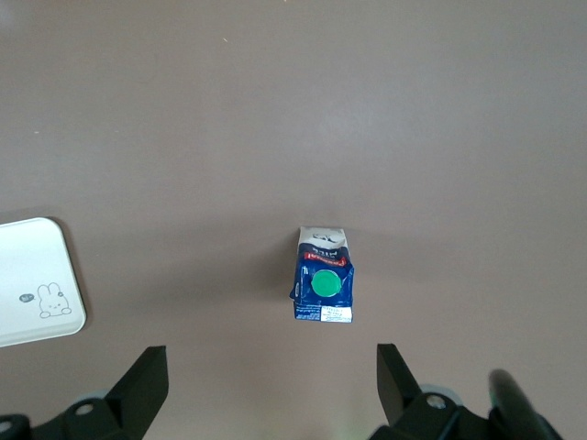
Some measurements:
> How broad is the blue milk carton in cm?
7.0 cm.
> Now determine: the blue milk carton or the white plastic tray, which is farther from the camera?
The white plastic tray.
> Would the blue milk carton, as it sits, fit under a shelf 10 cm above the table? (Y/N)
N.
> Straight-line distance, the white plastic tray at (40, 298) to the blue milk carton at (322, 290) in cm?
54.2 cm.
